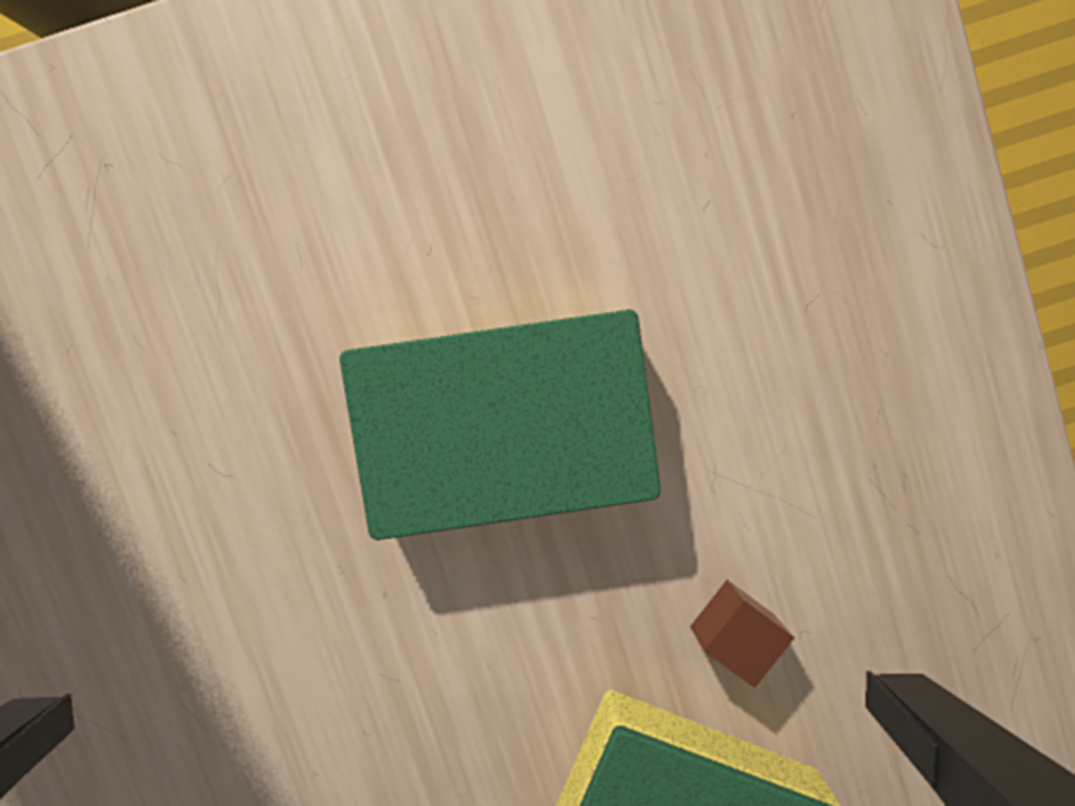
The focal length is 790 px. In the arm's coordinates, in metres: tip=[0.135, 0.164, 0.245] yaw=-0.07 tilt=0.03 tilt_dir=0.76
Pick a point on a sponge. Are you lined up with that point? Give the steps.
Sponge: at (501, 423)
Where the gripper would land: (498, 472)
Error right in the image ≈ 0.001 m
Error up in the image ≈ 0.017 m
Image right, in the arm's axes = (cos(yaw), sin(yaw)) = (cos(-0.07), sin(-0.07)) = (0.998, -0.070)
Image up, in the arm's axes = (-sin(yaw), cos(yaw)) = (0.070, 0.998)
Move = error right × image right + error up × image up = 0.001 × (0.998, -0.070) + 0.017 × (0.070, 0.998) = (0.002, 0.017) m
Goal = tip + move = (0.135, 0.164) + (0.002, 0.017) = (0.137, 0.181) m
Length of the move = √(0.002² + 0.017²) = 0.017 m
Lined up (within 0.02 m)? 0.017 < 0.02, so yes
